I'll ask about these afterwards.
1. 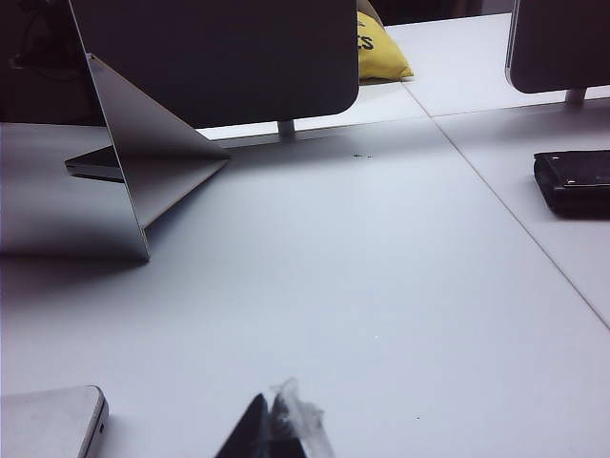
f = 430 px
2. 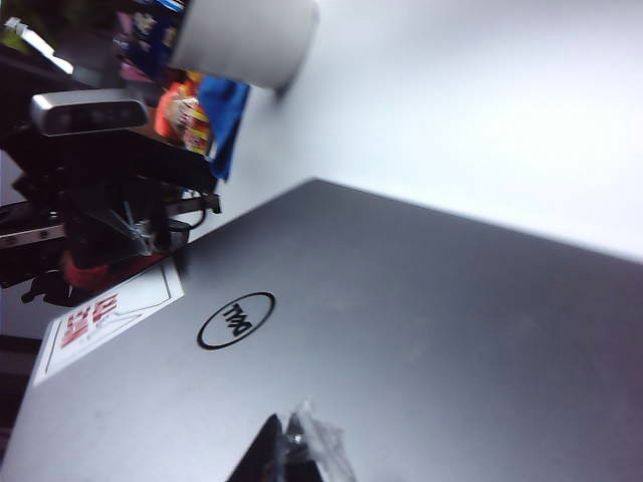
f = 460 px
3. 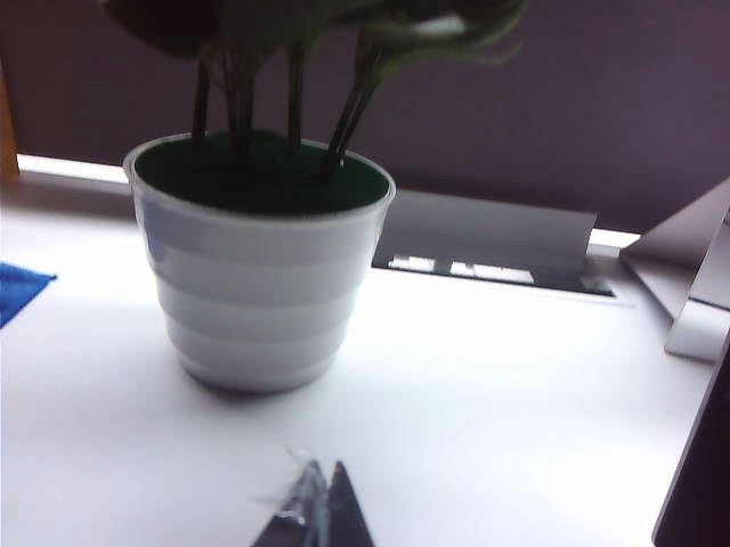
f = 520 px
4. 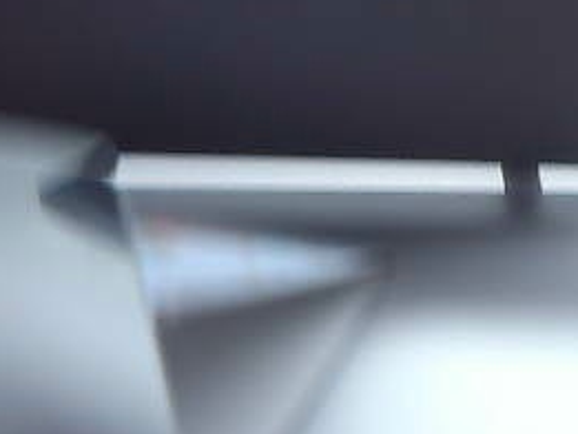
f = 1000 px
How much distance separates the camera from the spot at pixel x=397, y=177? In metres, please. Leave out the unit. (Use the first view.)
0.48
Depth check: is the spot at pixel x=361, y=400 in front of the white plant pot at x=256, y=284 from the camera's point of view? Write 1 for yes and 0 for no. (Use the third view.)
0
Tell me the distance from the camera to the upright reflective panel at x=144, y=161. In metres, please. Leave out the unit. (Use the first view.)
0.55
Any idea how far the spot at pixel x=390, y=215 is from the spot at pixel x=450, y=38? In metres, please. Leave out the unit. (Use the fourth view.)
0.14
